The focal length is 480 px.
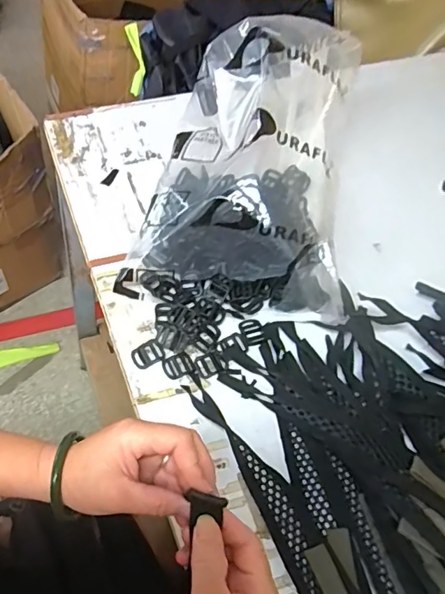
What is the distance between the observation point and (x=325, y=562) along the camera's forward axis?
0.443 meters

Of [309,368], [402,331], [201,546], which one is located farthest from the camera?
[402,331]

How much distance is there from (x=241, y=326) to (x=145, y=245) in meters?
0.152

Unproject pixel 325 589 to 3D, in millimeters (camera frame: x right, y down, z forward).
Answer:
(93, 272, 428)

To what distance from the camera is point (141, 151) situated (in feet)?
2.334

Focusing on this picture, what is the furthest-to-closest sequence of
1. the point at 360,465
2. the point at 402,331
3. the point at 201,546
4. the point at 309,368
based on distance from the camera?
the point at 402,331 > the point at 309,368 > the point at 360,465 > the point at 201,546

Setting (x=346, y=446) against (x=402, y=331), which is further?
(x=402, y=331)

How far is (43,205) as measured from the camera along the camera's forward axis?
1140 mm

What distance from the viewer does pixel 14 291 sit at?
1.272m

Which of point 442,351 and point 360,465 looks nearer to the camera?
point 360,465

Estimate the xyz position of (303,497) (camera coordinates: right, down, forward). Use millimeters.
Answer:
(79, 207, 479)

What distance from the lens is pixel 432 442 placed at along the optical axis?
0.533 meters

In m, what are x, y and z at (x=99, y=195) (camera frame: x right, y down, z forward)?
(-0.170, -0.129, 0.653)

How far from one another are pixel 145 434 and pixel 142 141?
0.508m

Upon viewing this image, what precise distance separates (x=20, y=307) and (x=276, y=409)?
3.393 ft

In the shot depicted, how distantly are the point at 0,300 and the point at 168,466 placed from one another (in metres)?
1.055

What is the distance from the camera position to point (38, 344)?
4.147 ft

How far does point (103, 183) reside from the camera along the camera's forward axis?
2.177 feet

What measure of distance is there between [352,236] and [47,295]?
959mm

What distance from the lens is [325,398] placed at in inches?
20.68

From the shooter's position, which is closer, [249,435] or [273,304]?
[249,435]

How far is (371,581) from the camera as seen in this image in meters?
0.447

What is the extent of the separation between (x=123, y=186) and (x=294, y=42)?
24.9 centimetres
